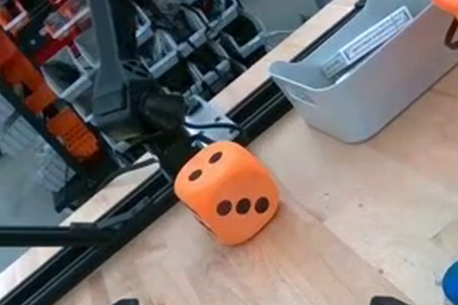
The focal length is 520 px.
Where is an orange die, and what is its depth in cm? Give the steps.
Position in the image: (226, 188)
Edges: (197, 155), (262, 226)
Apparent size = √((262 − 197)² + (226 − 155)²) = 96 px
Physical size ≈ 10.2 cm
Distance = focal length × physical size ÷ apparent size = 520 × 10.2 ÷ 96 = 55.2 cm
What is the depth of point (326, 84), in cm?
63.8
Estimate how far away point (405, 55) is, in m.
0.508
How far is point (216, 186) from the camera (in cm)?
50.9
